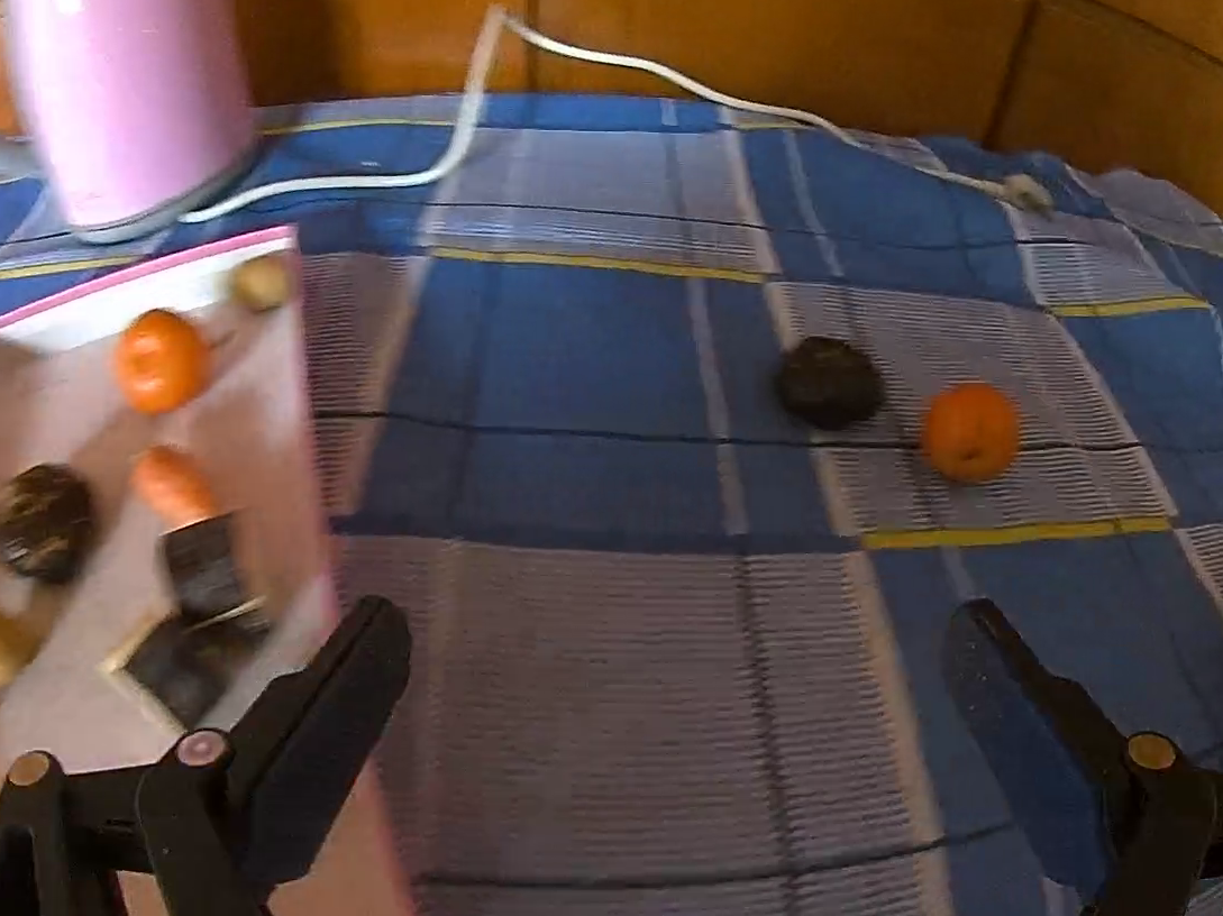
Toward the dark lumpy fruit at pixel (826,379), the pink kettle at pixel (127,75) must move in the image in this vertical direction: down.
To reach the orange at pixel (969,426), the pink kettle at pixel (127,75) would have to move horizontally in the image, toward the right.
Along the image's vertical axis, the pink kettle at pixel (127,75) is displaced from the orange at pixel (969,426) in this direction: up.
Moving the dark lumpy fruit at pixel (826,379) over to the pink kettle at pixel (127,75) requires a horizontal shift in the frame to the left.
